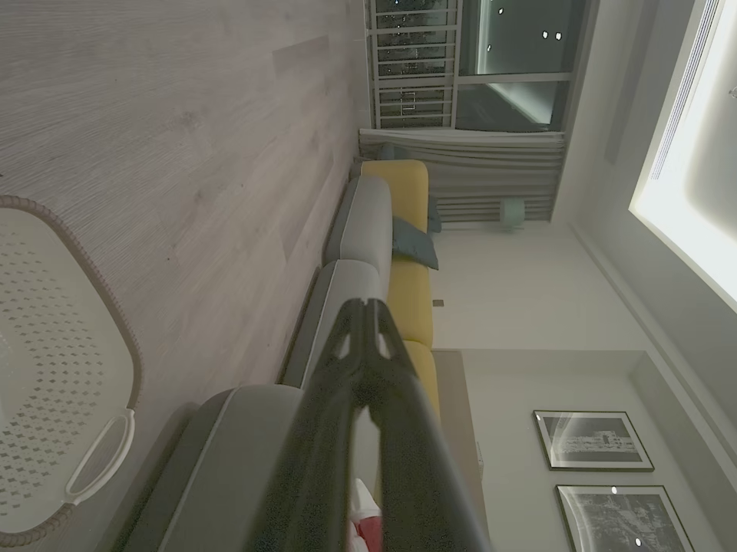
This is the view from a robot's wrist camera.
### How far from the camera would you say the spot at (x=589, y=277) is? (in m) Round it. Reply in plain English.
Roughly 3.6 metres.

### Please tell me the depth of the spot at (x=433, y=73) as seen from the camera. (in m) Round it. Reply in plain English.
3.9 metres.

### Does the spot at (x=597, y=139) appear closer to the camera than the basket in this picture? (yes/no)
No

